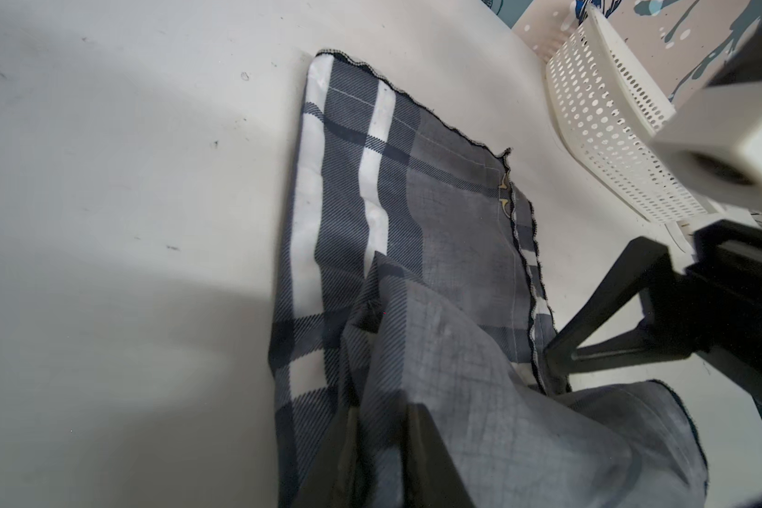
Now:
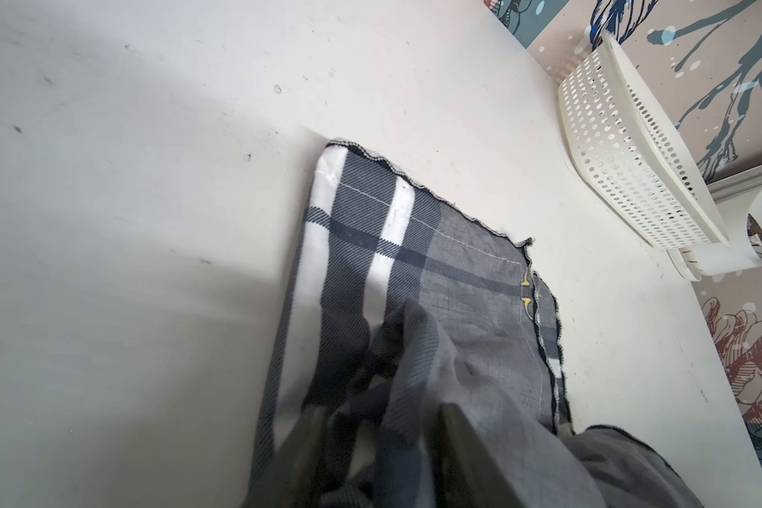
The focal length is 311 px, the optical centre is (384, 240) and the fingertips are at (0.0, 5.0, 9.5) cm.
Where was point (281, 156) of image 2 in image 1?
[252, 141]
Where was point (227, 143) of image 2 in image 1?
[194, 131]
